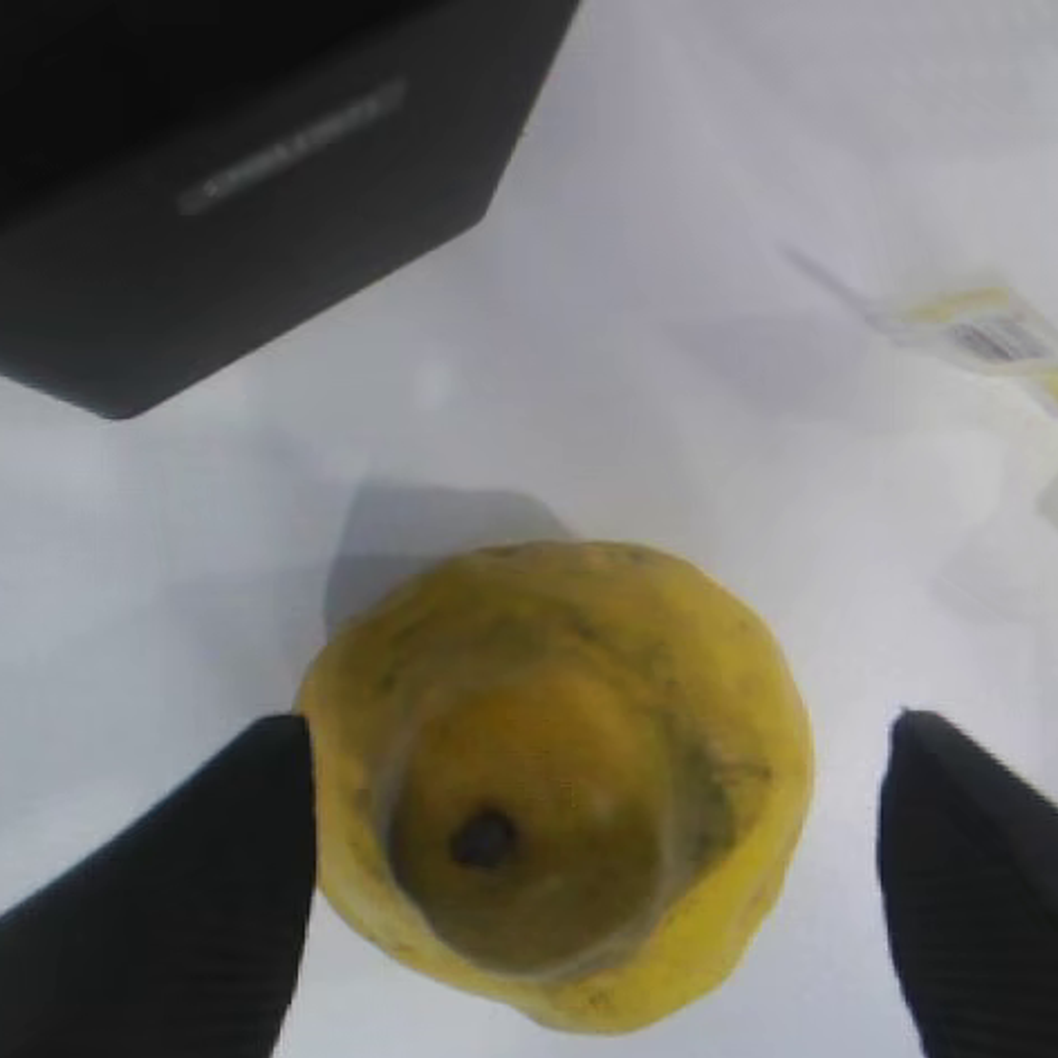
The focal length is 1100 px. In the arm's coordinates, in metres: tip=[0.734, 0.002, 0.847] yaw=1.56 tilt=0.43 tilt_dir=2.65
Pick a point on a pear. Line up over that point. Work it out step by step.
Pear: pixel (568, 785)
Spot straight below the gripper: (600, 790)
Gap right in the image ≈ -0.006 m
Gap up in the image ≈ 0.004 m
Image right, in the arm's axes = (cos(yaw), sin(yaw)) = (cos(1.56), sin(1.56)) = (0.011, 1.000)
Image up, in the arm's axes = (-sin(yaw), cos(yaw)) = (-1.000, 0.011)
Move = gap right · image right + gap up · image up = -0.006 · (0.011, 1.000) + 0.004 · (-1.000, 0.011) = (-0.004, -0.006) m
Target = tip + move = (0.734, 0.002) + (-0.004, -0.006) = (0.730, -0.004) m
Length of the move = √((-0.004)² + (-0.006)²) = 0.007 m
Lined up before the move (within 0.02 m)? 0.007 < 0.02, so yes
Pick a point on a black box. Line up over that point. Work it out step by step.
Black box: pixel (200, 182)
Spot straight below the gripper: (600, 790)
Gap right in the image ≈ -0.041 m
Gap up in the image ≈ 0.060 m
Image right, in the arm's axes = (cos(yaw), sin(yaw)) = (cos(1.56), sin(1.56)) = (0.011, 1.000)
Image up, in the arm's axes = (-sin(yaw), cos(yaw)) = (-1.000, 0.011)
Move = gap right · image right + gap up · image up = -0.041 · (0.011, 1.000) + 0.060 · (-1.000, 0.011) = (-0.060, -0.040) m
Target = tip + move = (0.734, 0.002) + (-0.060, -0.040) = (0.674, -0.038) m
Length of the move = √((-0.060)² + (-0.040)²) = 0.072 m
Lined up before the move (within 0.02 m)? 0.072 ≥ 0.02, so no
